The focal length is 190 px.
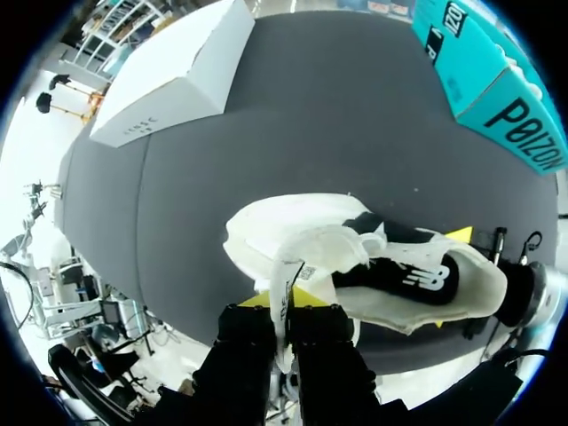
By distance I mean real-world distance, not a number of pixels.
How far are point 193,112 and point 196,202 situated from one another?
0.472ft

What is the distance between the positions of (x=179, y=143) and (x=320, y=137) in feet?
0.75

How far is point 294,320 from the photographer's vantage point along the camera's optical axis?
7.6 cm

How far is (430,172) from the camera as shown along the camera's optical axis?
0.18 m

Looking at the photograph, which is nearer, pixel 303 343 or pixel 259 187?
pixel 303 343

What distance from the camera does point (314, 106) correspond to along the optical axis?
0.704 feet

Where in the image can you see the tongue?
(286, 287)

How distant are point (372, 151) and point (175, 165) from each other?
29.3 cm

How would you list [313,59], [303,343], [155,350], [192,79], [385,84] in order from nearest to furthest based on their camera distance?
1. [303,343]
2. [192,79]
3. [385,84]
4. [313,59]
5. [155,350]

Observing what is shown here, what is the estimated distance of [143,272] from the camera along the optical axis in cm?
28.4

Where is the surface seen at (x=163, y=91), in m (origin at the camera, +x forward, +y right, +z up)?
(0.169, -0.162, 0.169)

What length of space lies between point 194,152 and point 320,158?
7.45 inches

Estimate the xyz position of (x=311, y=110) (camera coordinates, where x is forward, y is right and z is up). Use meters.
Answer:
(0.216, 0.034, 0.141)

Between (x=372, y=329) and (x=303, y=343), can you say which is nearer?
(x=303, y=343)

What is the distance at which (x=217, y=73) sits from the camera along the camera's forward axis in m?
0.20

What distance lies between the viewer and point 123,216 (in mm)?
302

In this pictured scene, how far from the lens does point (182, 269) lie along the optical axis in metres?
0.26

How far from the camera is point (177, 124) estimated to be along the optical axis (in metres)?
0.27
